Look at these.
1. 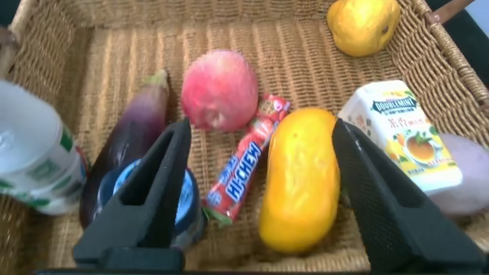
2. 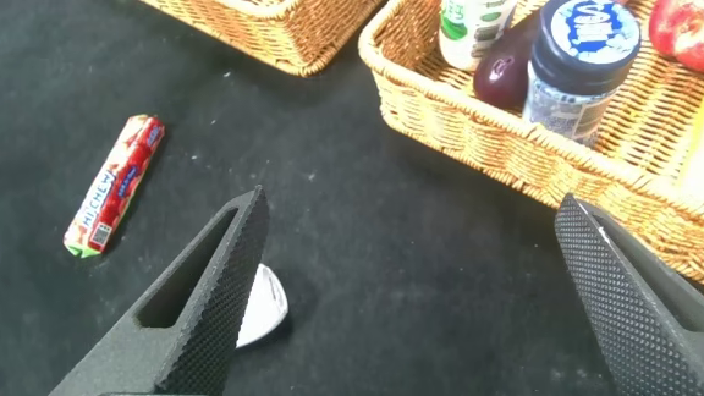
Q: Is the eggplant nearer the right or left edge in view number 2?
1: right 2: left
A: 1: right
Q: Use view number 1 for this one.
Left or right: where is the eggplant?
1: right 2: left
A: 2: left
